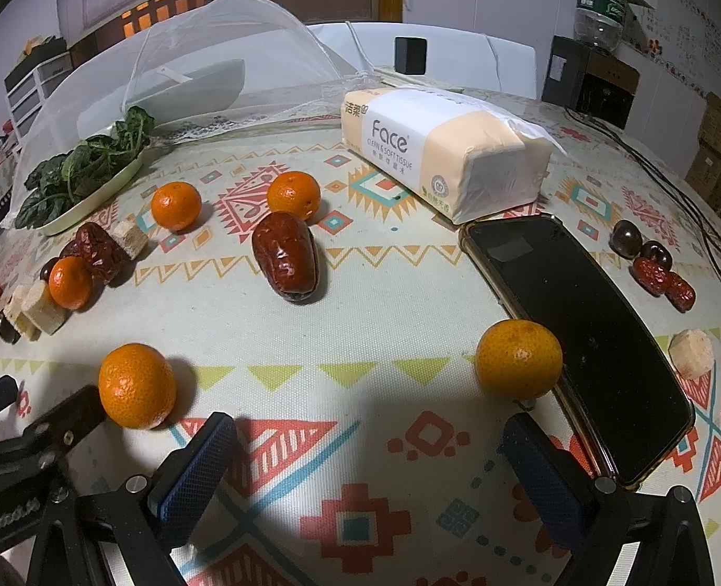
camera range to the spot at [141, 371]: 10 cm
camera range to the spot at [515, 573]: 7 cm
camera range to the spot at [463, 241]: 17 cm
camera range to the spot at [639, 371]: 11 cm
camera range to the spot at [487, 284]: 16 cm
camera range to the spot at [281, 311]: 15 cm
